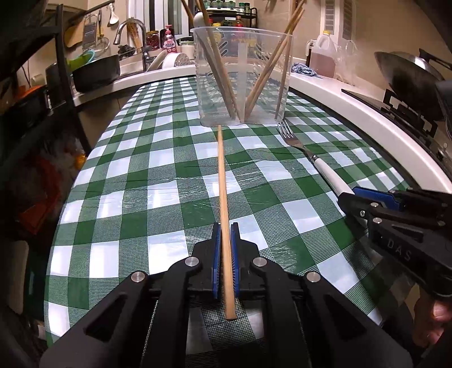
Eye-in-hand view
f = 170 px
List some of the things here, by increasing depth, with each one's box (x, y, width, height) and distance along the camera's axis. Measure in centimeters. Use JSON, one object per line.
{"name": "clear plastic container", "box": [193, 27, 99, 100], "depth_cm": 18.7}
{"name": "blue cloth", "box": [291, 63, 29, 15], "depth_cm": 49.3}
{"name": "plastic jug", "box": [309, 31, 27, 47], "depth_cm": 56.8}
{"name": "pink soap bottle", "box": [162, 25, 15, 28], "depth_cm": 79.3}

